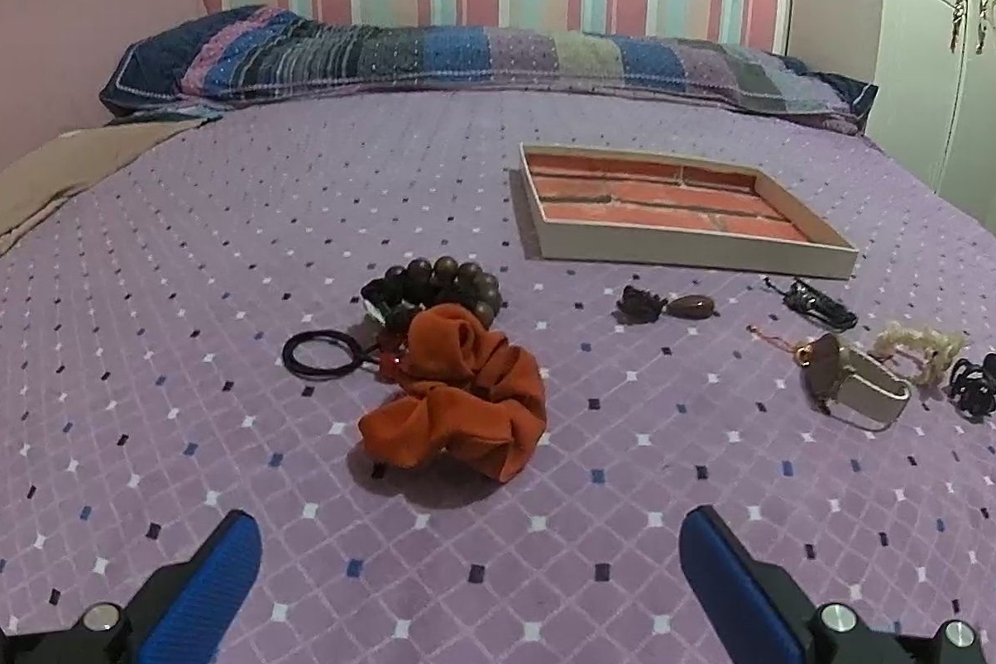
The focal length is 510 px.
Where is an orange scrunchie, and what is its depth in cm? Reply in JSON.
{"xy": [472, 402], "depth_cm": 21.5}
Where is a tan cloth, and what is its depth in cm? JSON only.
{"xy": [63, 163], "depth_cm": 71.9}
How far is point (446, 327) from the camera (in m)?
0.241
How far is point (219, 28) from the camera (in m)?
1.216
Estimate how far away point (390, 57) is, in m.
1.091
